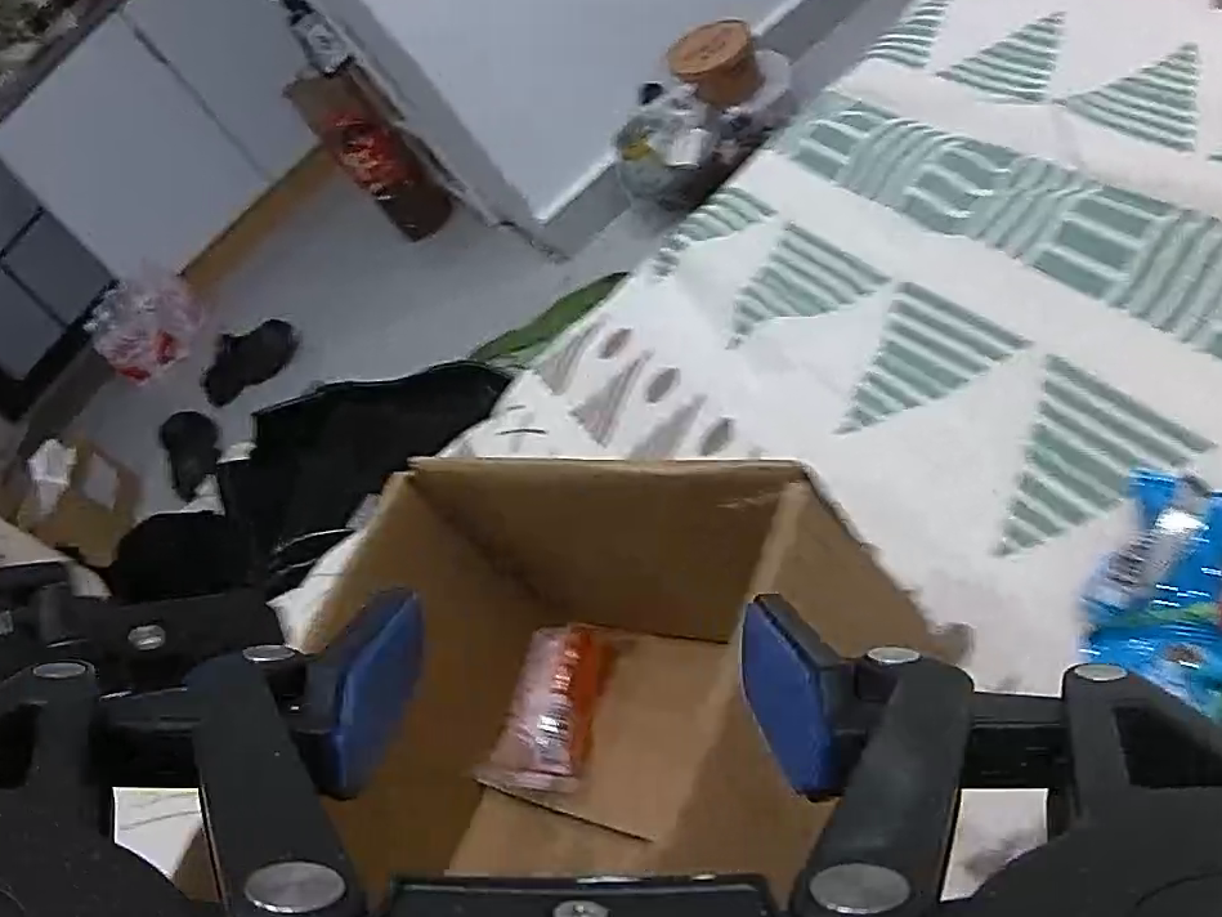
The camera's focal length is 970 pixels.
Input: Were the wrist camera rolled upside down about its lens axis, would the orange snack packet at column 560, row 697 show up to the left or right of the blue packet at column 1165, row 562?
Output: right
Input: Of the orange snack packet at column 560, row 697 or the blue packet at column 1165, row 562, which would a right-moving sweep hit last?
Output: the blue packet
